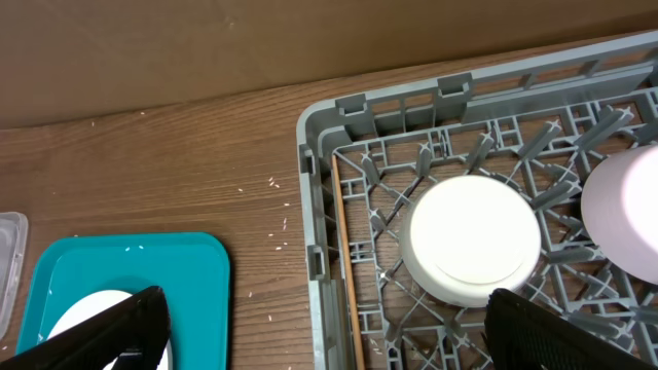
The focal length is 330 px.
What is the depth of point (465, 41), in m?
0.380
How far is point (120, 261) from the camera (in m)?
0.448
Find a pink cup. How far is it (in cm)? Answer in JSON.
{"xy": [627, 206], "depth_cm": 24.6}
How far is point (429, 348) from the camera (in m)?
0.331
